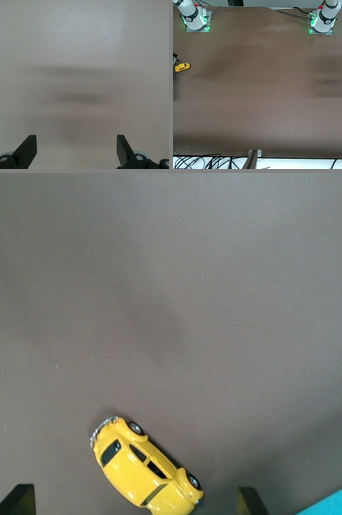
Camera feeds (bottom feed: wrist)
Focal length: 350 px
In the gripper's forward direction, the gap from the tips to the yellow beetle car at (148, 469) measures 112 millimetres.
